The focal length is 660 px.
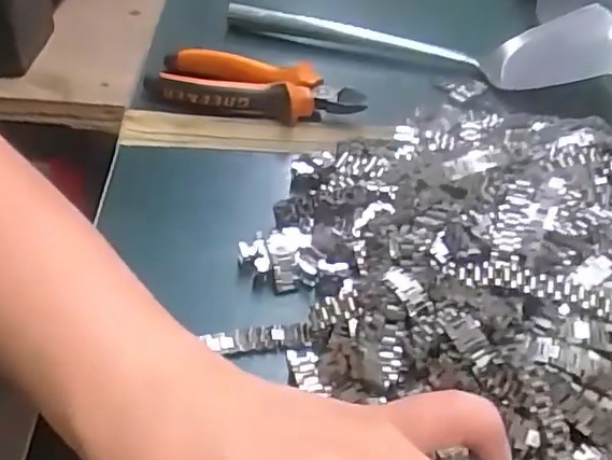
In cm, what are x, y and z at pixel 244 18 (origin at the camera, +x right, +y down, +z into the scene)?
(-5.1, -17.6, 54.6)

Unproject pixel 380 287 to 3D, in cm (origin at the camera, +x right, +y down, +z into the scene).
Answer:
(3.4, 2.6, 30.7)

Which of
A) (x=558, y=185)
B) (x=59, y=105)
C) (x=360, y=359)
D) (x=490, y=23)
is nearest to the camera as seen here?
(x=360, y=359)

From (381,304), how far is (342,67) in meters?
0.305

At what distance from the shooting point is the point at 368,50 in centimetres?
54.2

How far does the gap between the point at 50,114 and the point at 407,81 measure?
11.28 inches

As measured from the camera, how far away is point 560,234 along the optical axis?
0.326 metres

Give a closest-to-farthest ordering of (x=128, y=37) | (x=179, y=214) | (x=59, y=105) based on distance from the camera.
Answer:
(x=179, y=214), (x=59, y=105), (x=128, y=37)

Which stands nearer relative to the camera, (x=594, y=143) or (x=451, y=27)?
(x=594, y=143)

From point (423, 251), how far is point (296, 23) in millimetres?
288

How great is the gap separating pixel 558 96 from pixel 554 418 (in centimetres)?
28.3

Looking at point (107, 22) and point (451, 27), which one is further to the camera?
point (451, 27)

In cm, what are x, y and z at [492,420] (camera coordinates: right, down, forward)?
(5.7, 5.8, 20.7)

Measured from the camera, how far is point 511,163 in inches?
14.86

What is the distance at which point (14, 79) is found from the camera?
47.9cm

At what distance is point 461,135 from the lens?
0.426 metres

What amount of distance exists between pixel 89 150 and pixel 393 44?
0.832 feet

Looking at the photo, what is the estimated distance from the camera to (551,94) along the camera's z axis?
0.482 meters

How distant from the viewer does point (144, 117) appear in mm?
447

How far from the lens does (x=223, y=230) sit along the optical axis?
37.4 centimetres

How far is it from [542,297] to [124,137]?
0.277 meters

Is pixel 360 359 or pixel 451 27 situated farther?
pixel 451 27

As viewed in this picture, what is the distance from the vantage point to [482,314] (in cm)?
29.8
